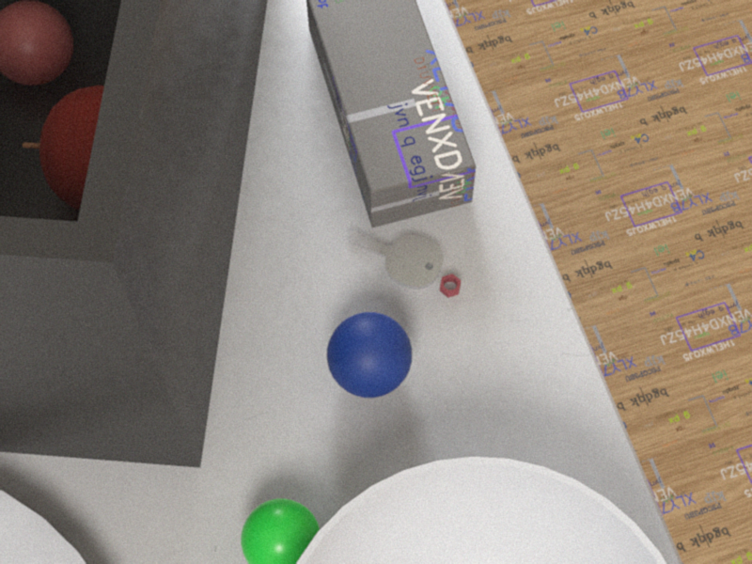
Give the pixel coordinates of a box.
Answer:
(392, 107)

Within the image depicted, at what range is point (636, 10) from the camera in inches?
65.55

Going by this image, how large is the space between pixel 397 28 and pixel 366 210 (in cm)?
9.3

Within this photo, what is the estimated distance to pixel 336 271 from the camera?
0.680m

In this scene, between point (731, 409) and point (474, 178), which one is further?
point (731, 409)

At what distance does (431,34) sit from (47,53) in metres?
0.201

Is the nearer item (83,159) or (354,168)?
(83,159)

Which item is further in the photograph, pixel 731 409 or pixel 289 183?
pixel 731 409

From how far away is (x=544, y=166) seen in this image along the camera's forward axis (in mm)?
1576

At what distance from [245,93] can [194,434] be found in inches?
7.16

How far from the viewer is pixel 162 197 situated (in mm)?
508

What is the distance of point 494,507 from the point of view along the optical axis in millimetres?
594

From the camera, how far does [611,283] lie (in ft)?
4.967

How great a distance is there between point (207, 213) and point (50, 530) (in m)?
0.154

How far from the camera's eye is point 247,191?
0.699m

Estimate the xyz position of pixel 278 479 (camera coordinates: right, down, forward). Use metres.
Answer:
(-0.045, 0.091, 0.636)

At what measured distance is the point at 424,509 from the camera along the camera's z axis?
592 millimetres

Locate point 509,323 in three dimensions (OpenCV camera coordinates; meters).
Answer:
(0.065, 0.020, 0.667)

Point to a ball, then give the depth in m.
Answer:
(34,42), 0.689 m
